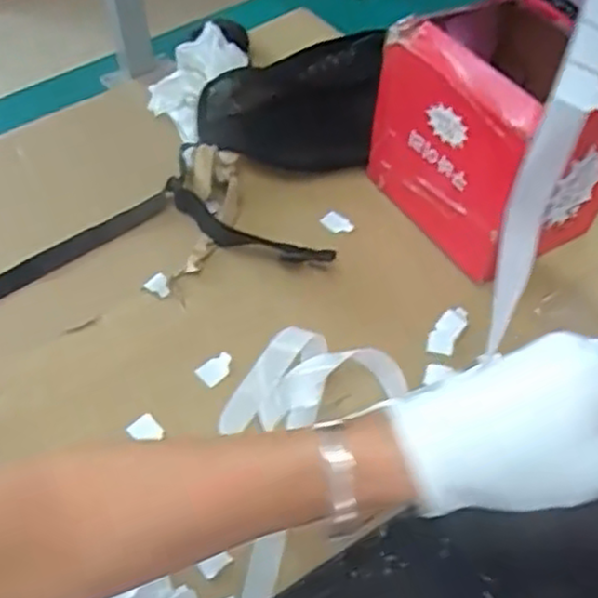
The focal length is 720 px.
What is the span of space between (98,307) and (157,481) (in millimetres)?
260

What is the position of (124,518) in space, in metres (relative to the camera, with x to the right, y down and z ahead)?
(-0.075, 0.094, 0.302)

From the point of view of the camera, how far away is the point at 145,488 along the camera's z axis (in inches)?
11.97

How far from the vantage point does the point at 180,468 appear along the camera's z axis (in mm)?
308

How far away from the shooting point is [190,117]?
2.195 feet

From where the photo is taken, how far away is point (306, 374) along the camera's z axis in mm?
486

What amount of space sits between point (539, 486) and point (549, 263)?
0.309 m

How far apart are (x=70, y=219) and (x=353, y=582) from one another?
37.5 cm

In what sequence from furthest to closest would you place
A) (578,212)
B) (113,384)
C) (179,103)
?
(179,103)
(578,212)
(113,384)

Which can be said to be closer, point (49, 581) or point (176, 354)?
point (49, 581)

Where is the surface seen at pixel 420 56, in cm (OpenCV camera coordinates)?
(8.5, -17.0, 50.6)

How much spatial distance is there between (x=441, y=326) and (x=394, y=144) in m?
0.149

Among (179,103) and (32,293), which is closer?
(32,293)

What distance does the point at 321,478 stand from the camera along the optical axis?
30.4 centimetres

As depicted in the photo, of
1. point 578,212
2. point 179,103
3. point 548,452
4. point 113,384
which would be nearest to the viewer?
point 548,452

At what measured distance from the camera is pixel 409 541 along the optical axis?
1.235 ft

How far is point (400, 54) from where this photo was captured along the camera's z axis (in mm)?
519

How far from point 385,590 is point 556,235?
1.072 ft

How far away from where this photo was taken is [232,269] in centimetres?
57.4

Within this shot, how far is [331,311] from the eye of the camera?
62.1cm

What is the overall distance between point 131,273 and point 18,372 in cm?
11.5

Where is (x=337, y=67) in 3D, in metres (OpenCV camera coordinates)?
(0.037, -0.229, 0.711)

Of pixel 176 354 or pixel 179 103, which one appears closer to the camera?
pixel 176 354
